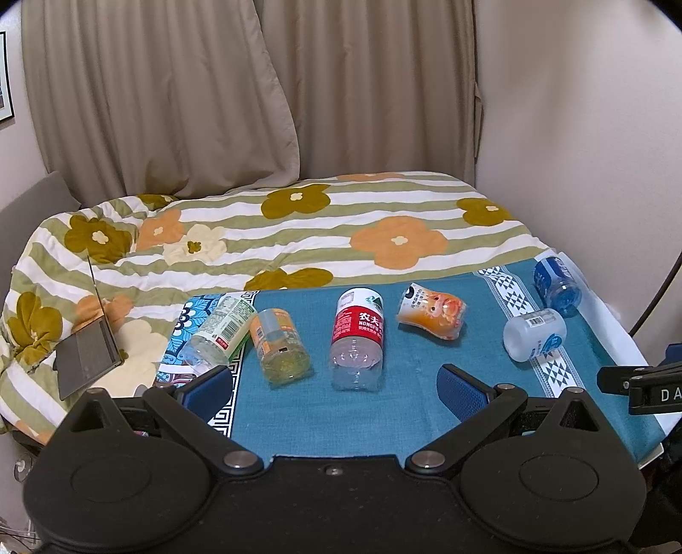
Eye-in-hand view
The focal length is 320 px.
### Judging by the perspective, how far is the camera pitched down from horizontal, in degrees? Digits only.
38

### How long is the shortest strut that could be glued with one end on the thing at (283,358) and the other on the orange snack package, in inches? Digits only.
5.0

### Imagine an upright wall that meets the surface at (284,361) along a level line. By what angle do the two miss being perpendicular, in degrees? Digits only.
85

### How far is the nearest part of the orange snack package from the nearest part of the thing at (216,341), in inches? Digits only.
7.4

